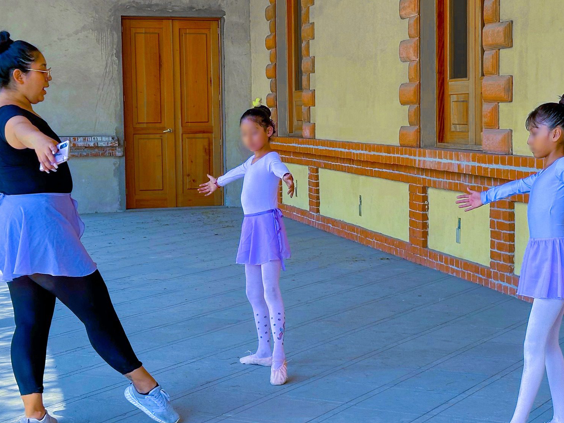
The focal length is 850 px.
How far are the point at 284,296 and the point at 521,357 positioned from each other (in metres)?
2.42

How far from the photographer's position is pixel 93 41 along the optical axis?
13.2 metres

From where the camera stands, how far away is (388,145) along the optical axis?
9173 mm

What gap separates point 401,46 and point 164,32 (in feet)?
19.3

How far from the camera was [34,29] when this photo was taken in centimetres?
1305

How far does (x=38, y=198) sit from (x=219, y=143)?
1020 centimetres

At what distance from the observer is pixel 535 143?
375 cm

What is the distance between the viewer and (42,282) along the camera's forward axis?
395cm

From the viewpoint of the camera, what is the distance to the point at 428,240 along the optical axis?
27.8 feet

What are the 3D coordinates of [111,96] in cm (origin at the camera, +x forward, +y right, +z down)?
(1339, -266, -179)

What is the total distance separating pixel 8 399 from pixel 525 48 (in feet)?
15.1

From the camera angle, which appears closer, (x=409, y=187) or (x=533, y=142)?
(x=533, y=142)

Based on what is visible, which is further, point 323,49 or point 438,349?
point 323,49

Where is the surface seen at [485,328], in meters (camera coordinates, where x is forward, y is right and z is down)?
(5.90, 1.42, 0.82)

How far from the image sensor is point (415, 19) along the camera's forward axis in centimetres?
847

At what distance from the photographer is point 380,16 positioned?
9381mm

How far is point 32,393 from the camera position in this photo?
13.2 ft

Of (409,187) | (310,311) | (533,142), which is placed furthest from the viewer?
(409,187)

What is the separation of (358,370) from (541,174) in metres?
1.78

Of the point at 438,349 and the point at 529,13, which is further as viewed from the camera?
the point at 529,13

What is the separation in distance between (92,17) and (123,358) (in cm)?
1007

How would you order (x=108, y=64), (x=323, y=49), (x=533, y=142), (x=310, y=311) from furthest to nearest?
1. (x=108, y=64)
2. (x=323, y=49)
3. (x=310, y=311)
4. (x=533, y=142)

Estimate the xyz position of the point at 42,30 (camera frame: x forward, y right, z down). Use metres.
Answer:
(13.07, -3.63, -2.75)
